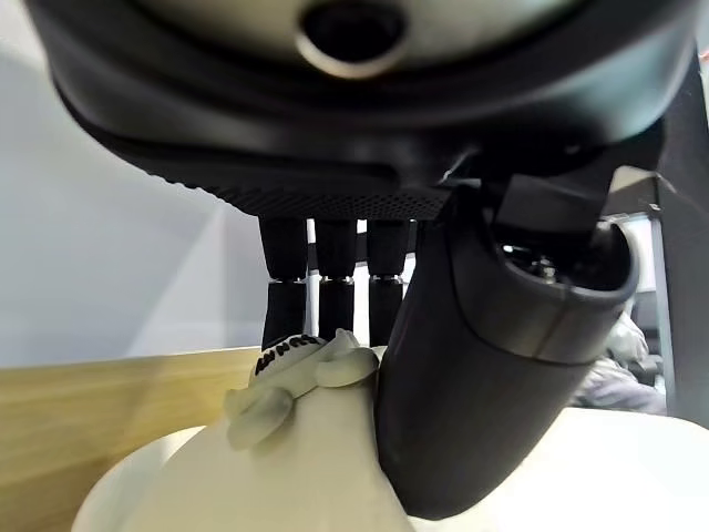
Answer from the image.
How far away does the spot at pixel (295, 471) sit from the point where this was shot? Give it in cm.
7.5

How far away does the spot at pixel (34, 221) sit from the point where this was shot? Give it in cm.
17.8

Is the spot at pixel (300, 47) or the spot at pixel (259, 425) the nearer one?
spot at pixel (300, 47)

Who's farther from the camera here, the spot at pixel (278, 221) or the spot at pixel (321, 212)?
spot at pixel (278, 221)

Estimate, in the real 3D scene, the distance from the spot at pixel (278, 221) to the spot at pixel (259, 425). Give it in cm.
7.1

What is the depth value of the spot at pixel (304, 347)? Give it in cm.
9.6

